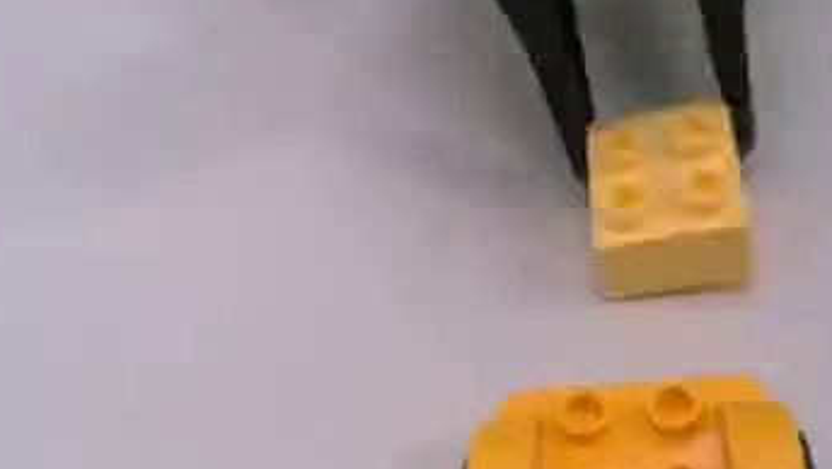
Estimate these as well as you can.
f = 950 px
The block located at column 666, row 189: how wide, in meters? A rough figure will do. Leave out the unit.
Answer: 0.03
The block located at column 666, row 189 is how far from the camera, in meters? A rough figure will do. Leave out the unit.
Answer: 0.20
